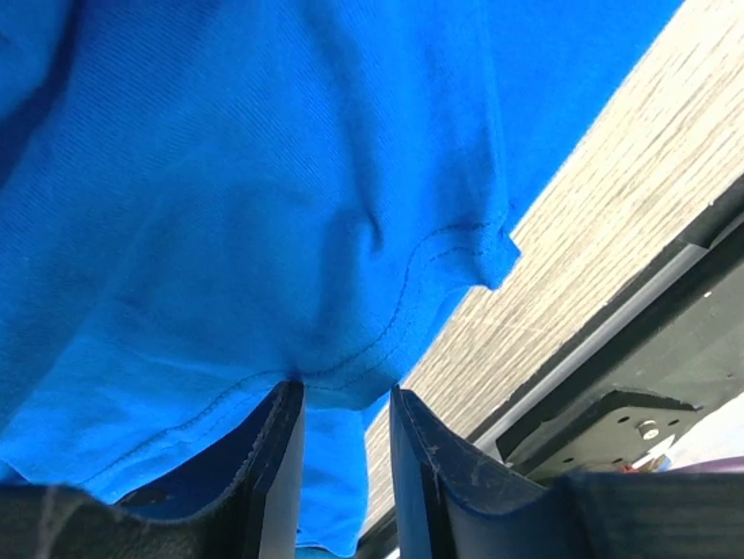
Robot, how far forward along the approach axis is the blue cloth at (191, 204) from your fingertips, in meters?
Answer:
0.005m
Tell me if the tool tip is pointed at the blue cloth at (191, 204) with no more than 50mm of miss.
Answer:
no
